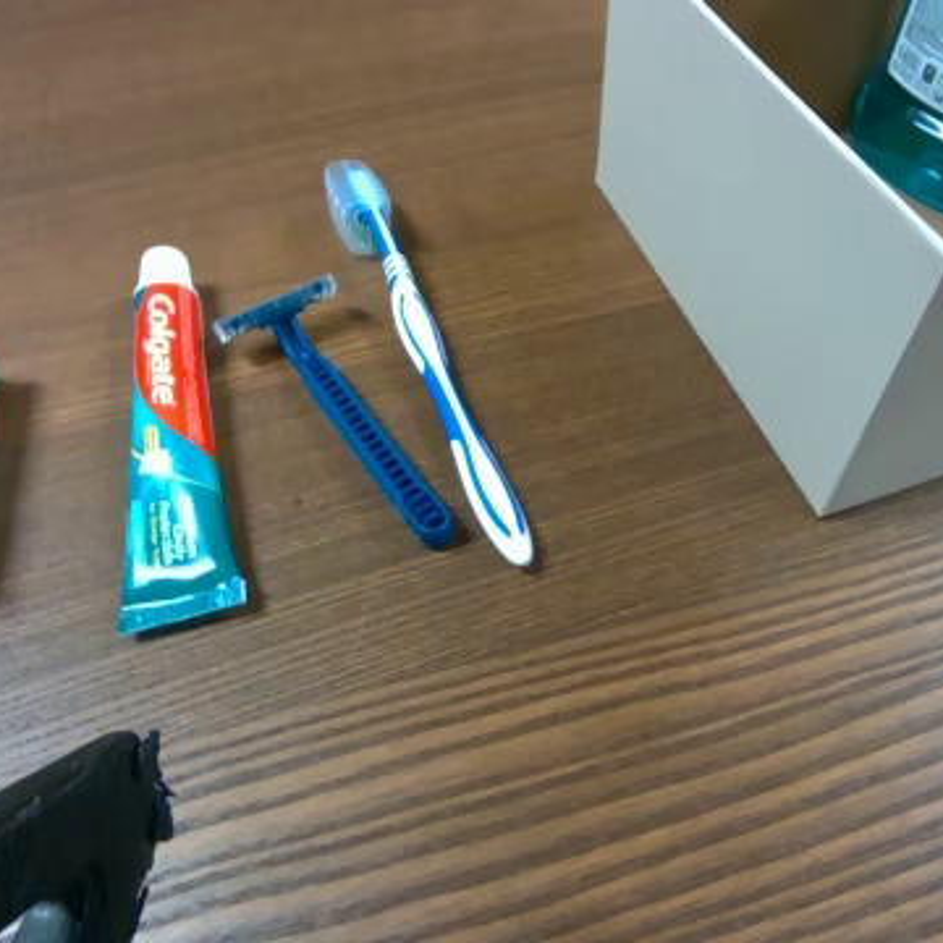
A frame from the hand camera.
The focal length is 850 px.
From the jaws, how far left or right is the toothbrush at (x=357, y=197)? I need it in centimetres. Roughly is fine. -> 8 centimetres to the left.
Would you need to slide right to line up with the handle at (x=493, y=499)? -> Nope.
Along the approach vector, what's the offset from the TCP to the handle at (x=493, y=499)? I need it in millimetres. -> Around 152 millimetres.
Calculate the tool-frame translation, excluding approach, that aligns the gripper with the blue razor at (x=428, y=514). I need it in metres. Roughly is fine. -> 0.04 metres to the left, 0.05 metres down.
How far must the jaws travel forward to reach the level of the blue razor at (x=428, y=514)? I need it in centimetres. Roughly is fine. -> Around 15 centimetres.
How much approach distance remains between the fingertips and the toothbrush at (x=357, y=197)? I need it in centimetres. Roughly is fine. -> Around 26 centimetres.
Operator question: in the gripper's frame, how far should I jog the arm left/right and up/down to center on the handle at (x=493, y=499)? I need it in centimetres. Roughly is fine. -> 2 centimetres to the left, 5 centimetres down.
